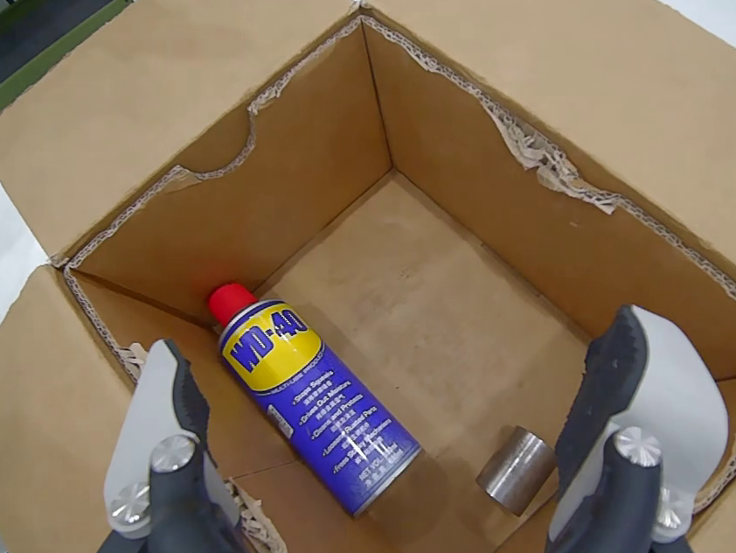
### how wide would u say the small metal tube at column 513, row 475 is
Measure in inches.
Around 2.0 inches, I'd say.

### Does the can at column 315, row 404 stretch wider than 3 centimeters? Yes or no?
Yes.

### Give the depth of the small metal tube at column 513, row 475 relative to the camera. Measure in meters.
0.279 meters from the camera.

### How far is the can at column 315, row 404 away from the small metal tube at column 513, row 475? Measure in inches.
It's about 5.5 inches.

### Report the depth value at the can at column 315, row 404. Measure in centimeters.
27.3 centimeters or so.

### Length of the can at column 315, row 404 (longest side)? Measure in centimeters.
I'd guess 16.0 centimeters.

